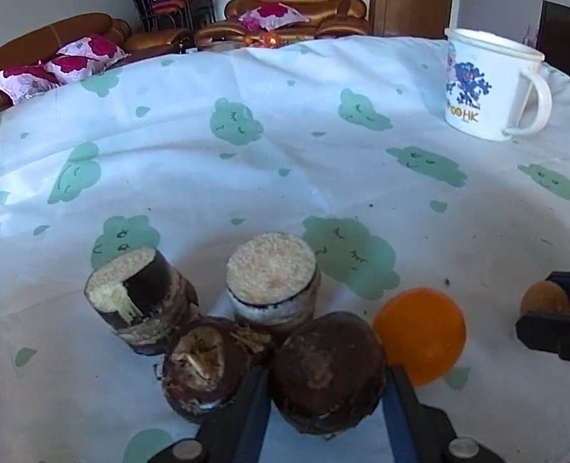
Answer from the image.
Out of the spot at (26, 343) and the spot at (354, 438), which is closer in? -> the spot at (354, 438)
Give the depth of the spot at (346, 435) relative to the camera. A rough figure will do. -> roughly 124 mm
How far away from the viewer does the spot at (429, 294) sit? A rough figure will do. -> roughly 137 mm
